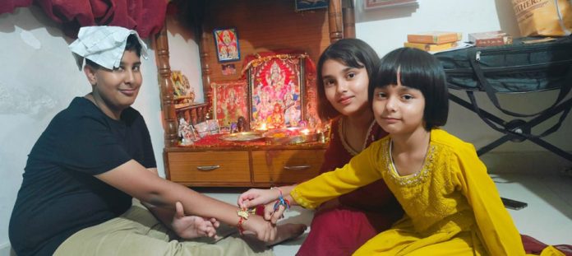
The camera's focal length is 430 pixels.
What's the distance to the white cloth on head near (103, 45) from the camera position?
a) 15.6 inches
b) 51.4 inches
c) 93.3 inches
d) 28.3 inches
b)

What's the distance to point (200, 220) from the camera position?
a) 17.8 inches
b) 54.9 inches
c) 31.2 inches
b)

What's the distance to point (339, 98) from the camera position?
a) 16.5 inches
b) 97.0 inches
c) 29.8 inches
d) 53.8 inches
d)

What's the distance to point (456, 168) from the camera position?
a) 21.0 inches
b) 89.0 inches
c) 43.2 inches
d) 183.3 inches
c)

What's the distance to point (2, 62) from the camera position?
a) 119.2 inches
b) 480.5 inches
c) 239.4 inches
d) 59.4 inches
d)

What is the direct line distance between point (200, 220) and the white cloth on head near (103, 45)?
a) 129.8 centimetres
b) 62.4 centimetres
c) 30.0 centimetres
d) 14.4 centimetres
b)

